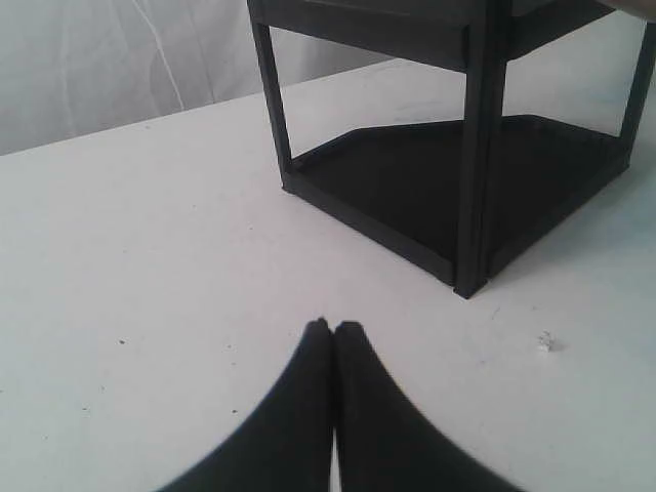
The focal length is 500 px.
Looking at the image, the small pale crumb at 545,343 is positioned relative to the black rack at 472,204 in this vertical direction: down.
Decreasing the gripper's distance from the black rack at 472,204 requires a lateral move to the right.
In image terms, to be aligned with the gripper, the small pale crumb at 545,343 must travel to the left.
